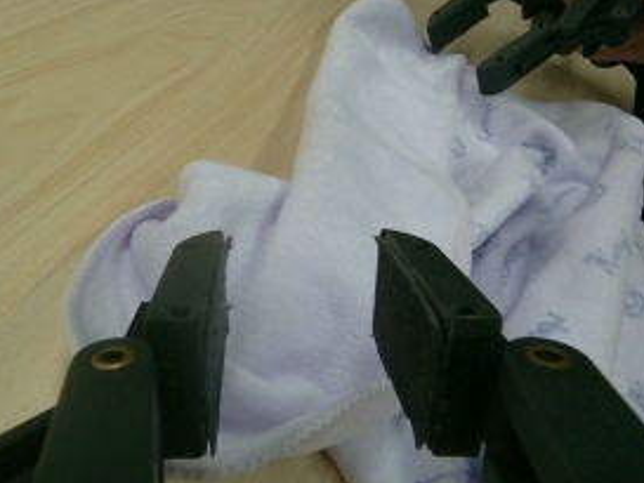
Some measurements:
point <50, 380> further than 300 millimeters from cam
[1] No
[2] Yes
1

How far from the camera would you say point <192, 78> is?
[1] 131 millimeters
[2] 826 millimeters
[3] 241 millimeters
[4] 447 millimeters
3

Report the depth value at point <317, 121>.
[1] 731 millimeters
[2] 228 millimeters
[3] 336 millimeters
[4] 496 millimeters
2

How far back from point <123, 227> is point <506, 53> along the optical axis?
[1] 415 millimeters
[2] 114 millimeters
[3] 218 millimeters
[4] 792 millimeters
2

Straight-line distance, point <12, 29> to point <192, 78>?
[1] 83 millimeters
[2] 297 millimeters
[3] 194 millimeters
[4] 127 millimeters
1

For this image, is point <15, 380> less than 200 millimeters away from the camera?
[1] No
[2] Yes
2

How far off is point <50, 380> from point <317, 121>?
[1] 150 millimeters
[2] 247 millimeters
1

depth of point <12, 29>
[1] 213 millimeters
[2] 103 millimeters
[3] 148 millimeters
1

